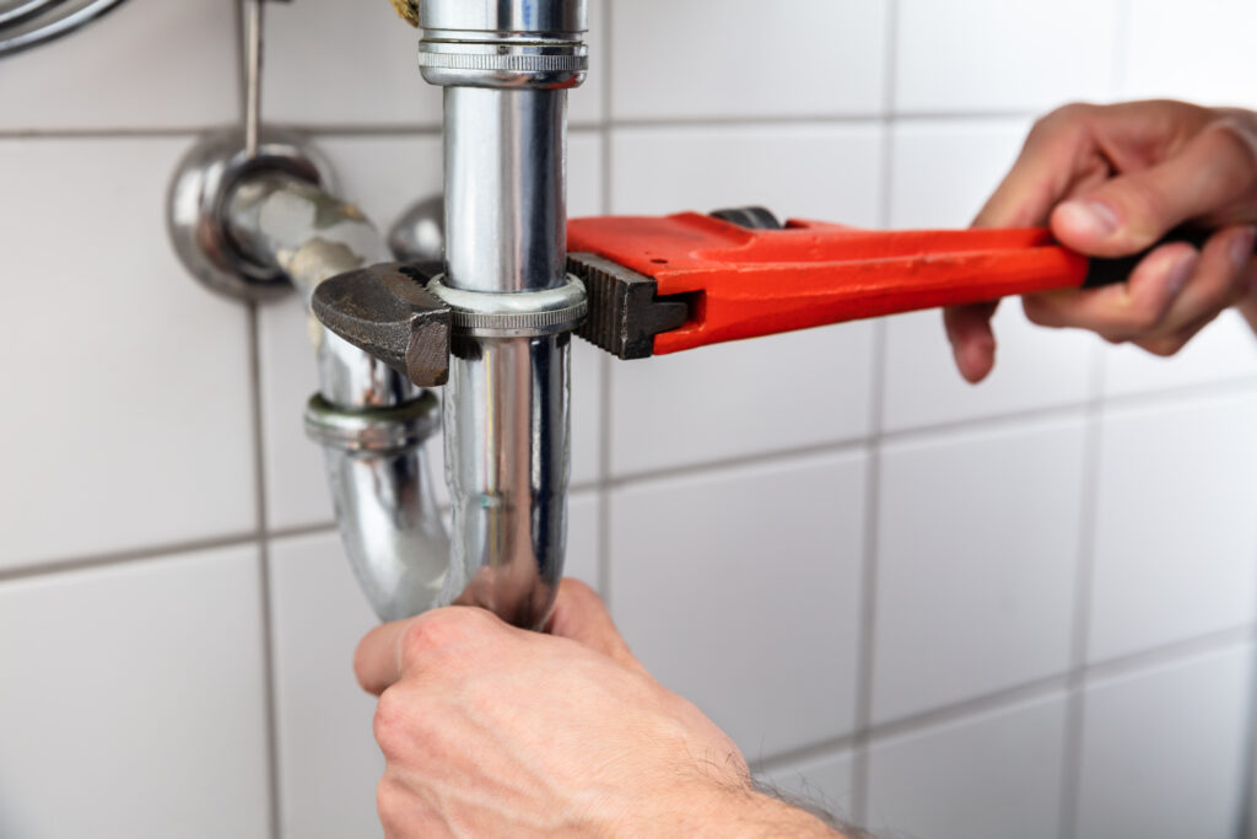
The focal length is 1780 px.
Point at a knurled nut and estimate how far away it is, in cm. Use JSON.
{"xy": [505, 62], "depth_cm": 43.6}
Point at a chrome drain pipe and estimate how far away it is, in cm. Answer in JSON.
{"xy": [357, 390], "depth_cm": 53.7}
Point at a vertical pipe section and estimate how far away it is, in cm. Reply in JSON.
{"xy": [506, 370], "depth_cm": 45.7}
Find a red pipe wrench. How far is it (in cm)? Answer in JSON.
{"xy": [794, 273], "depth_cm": 48.7}
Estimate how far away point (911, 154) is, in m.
0.748
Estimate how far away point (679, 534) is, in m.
0.726
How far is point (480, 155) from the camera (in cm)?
44.8
